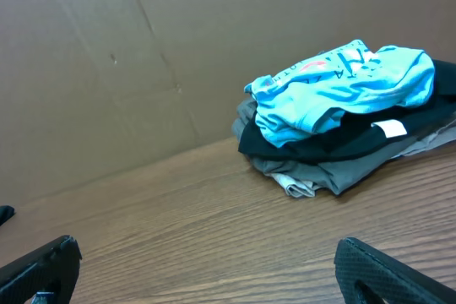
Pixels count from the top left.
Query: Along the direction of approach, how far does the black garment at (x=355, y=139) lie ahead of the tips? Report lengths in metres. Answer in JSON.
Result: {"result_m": 0.251}
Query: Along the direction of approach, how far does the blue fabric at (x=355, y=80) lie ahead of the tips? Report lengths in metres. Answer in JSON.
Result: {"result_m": 0.285}
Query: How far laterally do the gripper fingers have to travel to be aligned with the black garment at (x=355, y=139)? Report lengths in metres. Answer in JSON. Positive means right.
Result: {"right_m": 0.187}
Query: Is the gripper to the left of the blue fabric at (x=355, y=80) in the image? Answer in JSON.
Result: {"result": true}
